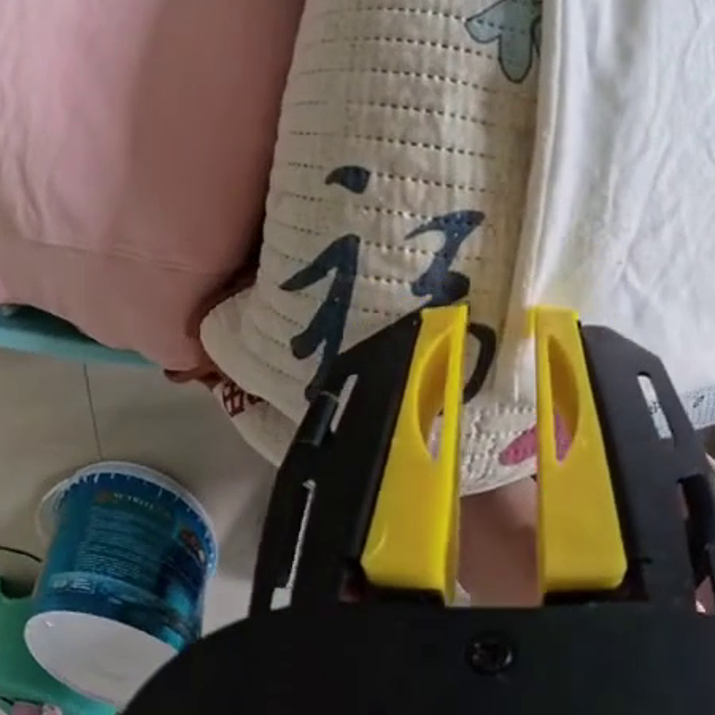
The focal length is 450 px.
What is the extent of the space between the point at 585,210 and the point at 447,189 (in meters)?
0.055

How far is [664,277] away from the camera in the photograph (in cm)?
16.5

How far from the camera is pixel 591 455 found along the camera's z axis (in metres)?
0.072

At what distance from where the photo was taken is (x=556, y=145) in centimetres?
13.6

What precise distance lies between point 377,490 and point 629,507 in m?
0.044

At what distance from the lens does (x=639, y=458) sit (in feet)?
0.224

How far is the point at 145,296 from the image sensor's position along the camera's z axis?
269 mm

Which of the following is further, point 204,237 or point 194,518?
point 194,518

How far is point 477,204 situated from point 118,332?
9.95 inches

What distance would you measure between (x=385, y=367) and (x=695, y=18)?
8.22 inches

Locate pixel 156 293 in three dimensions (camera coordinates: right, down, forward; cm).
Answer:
(-12.6, -3.6, 26.8)

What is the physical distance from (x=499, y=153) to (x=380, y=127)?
0.146 feet

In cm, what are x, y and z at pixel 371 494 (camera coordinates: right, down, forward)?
(0.2, 2.4, 7.8)

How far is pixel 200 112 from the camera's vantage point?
21.6 centimetres

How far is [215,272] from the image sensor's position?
0.265m

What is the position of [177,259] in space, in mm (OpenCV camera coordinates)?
(-109, -53, 256)

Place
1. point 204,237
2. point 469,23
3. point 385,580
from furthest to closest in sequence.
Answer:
point 204,237 > point 469,23 > point 385,580

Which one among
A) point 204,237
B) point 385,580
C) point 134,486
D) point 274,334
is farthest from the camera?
point 134,486

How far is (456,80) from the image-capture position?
0.135 m

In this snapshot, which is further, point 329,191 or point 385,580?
point 329,191

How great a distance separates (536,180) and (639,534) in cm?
12.5

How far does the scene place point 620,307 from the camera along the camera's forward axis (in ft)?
0.546

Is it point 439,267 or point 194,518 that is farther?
point 194,518
